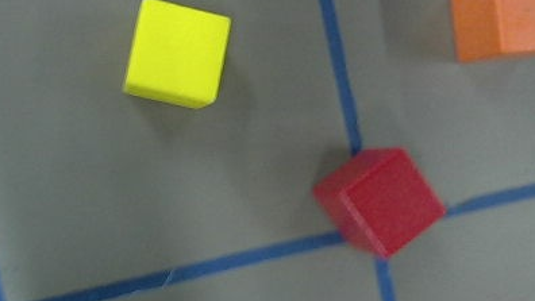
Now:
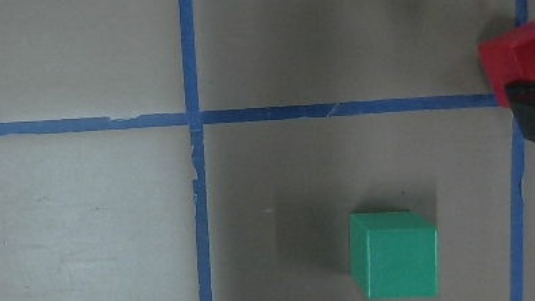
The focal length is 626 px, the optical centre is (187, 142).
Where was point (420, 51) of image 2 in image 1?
[254, 195]
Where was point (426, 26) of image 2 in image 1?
[254, 166]
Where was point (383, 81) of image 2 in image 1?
[219, 235]
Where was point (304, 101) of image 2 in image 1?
[133, 274]
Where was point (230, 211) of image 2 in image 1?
out of view
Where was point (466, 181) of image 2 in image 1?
out of view
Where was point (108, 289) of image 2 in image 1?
out of view
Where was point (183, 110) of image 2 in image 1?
out of view
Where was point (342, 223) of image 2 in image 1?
out of view
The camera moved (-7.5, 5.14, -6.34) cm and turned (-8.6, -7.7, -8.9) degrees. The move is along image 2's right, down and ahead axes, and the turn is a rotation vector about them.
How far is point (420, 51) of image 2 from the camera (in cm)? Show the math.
Same point in image 1: (254, 195)
Lens distortion: small
With the camera's turn undone = (254, 195) rotated by (8.6, 7.7, 8.9) degrees = (338, 118)
Shift in x = 338 − 420 = -82 px
Pixels from centre = 338 − 187 = 151 px
Depth = (focal length × move right − pixels from centre × move ahead) ÷ shift = (626 × (-7.5) − 151 × (-6.34)) ÷ (-82) = (-4695 − (-957.34)) ÷ (-82) = -3737.66 ÷ (-82) = 45.6 cm
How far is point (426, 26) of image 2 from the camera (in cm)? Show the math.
Same point in image 1: (254, 166)
Lens distortion: small
With the camera's turn undone = (254, 166) rotated by (8.6, 7.7, 8.9) degrees = (344, 89)
Shift in x = 344 − 426 = -82 px
Pixels from centre = 344 − 187 = 157 px
Depth = (focal length × move right − pixels from centre × move ahead) ÷ shift = (626 × (-7.5) − 157 × (-6.34)) ÷ (-82) = (-4695 − (-995.38)) ÷ (-82) = -3699.62 ÷ (-82) = 45.1 cm
